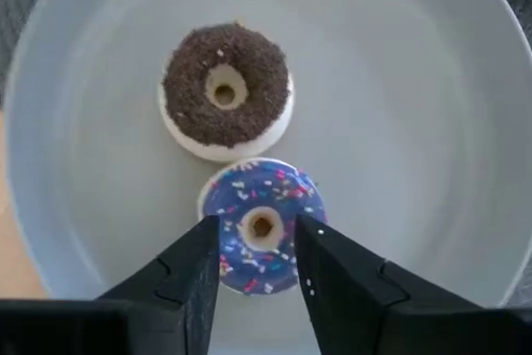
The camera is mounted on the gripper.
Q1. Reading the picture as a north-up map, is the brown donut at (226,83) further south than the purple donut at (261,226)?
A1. no

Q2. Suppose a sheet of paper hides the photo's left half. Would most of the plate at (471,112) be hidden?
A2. no

